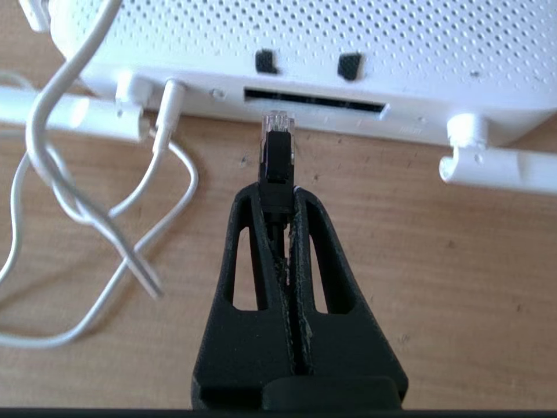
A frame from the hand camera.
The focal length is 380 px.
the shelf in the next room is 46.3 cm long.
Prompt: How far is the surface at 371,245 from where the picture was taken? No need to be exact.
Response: Roughly 16 cm.

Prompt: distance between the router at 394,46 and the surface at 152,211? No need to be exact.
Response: Roughly 12 cm.

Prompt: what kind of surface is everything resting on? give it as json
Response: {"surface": "wood-look tabletop", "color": "brown"}

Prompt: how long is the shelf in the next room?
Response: 46.3 cm long

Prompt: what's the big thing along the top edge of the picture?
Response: it's a white router with a perforated casing.

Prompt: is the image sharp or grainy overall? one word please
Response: grainy

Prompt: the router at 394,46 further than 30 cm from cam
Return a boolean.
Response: False

